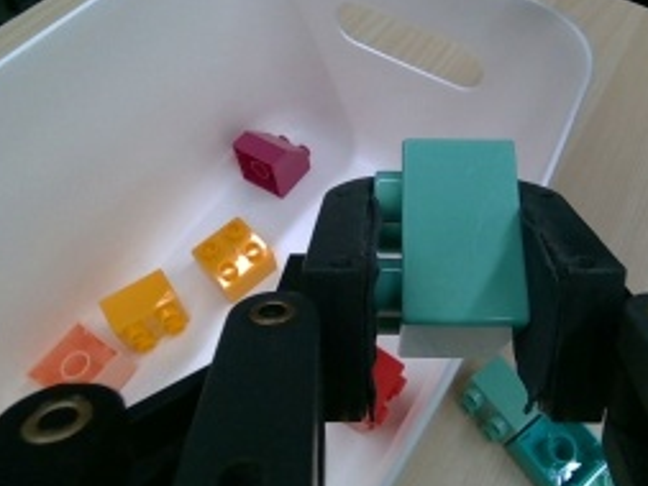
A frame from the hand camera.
How far does the camera sit from the teal brick seen at (462, 231)? Tell me briefly.
Answer:
About 8.3 cm.
The magenta brick seen at (272, 162) and the red brick seen at (388, 384): which is further from the camera? Tell me briefly.
Answer:
The farther one is the magenta brick.
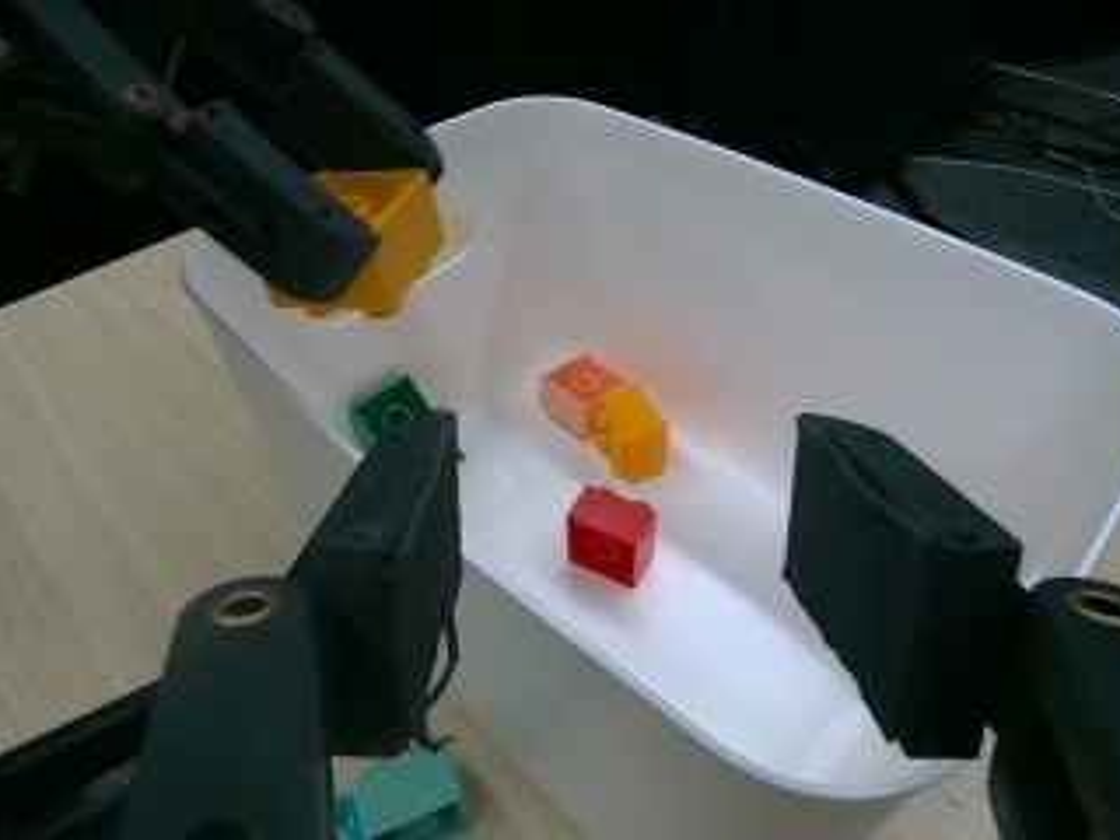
How far does the camera sit from the red brick seen at (610, 533)? Tell me briefly.
Answer:
About 29.8 cm.
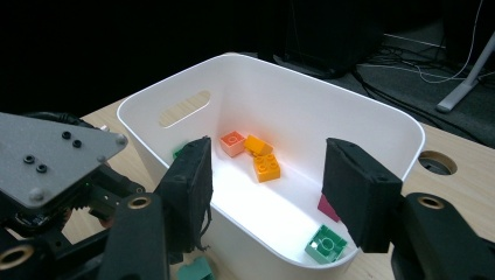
How far does the camera sit from the salmon-orange brick seen at (234, 142)? Tell me briefly.
Answer:
About 38.5 cm.
